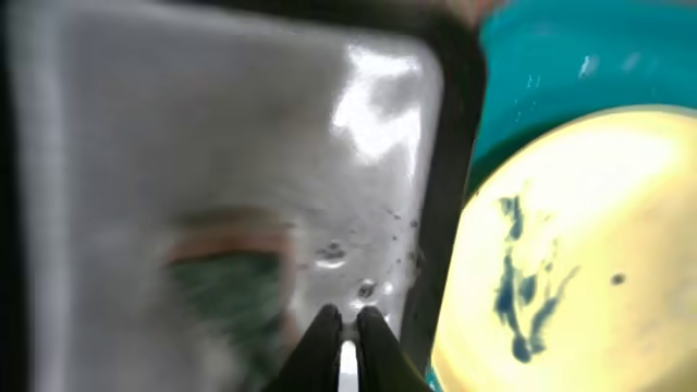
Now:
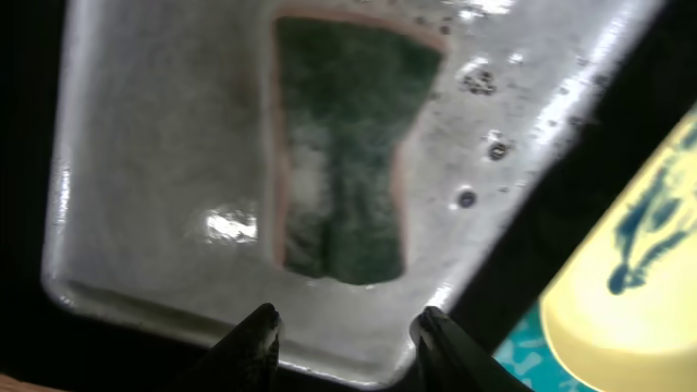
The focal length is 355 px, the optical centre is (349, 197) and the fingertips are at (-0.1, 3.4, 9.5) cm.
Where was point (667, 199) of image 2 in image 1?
[523, 278]
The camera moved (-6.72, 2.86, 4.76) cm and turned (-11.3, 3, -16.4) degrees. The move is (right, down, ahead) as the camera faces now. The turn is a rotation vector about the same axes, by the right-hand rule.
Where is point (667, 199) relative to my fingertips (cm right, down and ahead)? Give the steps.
In image 1: (523, 278)
Lens distortion: small
Without the rotation = (523, 278) rotated by (11.3, -3, 16.4) degrees = (477, 247)
Disparity in x = 477 − 667 = -190 px
Pixels from centre = 477 − 349 = 128 px
Depth = (focal length × move right − pixels from centre × move ahead) ÷ disparity = (355 × (-6.72) − 128 × 4.76) ÷ (-190) = (-2385.6 − 609.28) ÷ (-190) = -2994.88 ÷ (-190) = 15.8 cm
Right of the camera = (x − centre x) × depth ÷ focal length = (667 − 349) × 15.8 ÷ 355 = 14.2 cm
Down from the camera = (y − centre y) × depth ÷ focal length = (199 − 197) × 15.8 ÷ 355 = 0.1 cm
Offset = (right, down, depth) − fingertips = (14.2, 0.1, 15.8) − (-0.1, 3.4, 9.5) = (14.3, -3.3, 6.3) cm
Between the fingers? no
